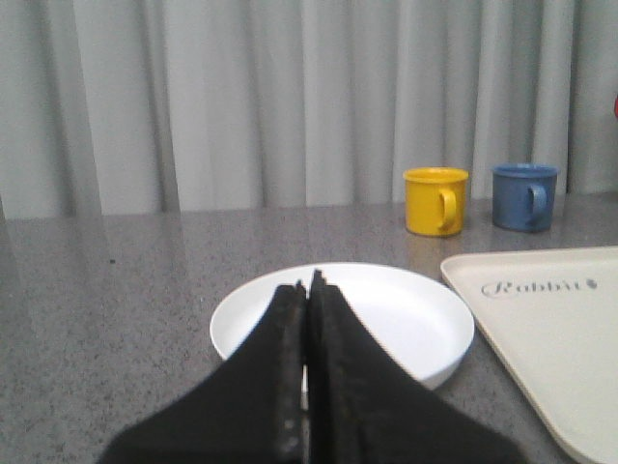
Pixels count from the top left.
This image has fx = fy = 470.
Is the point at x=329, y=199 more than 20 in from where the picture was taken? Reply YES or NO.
YES
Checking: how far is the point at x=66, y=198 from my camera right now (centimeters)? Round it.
76 cm
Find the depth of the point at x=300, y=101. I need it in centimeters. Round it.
73 cm
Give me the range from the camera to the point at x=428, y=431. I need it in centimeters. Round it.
6 cm
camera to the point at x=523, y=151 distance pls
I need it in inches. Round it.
30 in
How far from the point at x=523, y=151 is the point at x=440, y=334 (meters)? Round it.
0.52 m
